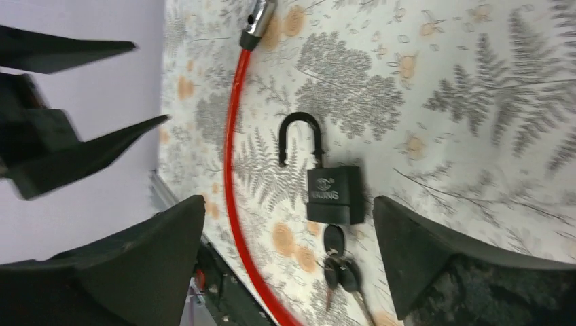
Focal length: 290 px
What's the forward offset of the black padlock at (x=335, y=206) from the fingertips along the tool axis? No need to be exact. 2 inches
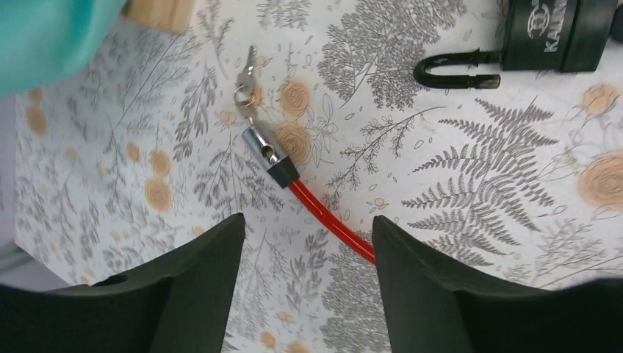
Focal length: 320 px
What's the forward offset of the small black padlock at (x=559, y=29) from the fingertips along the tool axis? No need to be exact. 4 inches
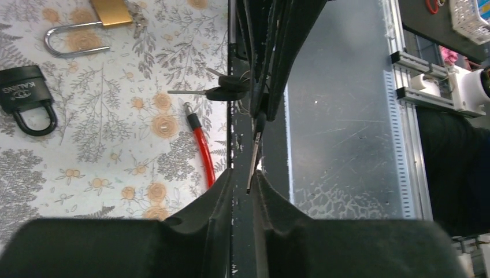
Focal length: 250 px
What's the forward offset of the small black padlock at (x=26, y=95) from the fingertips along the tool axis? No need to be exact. 6 inches
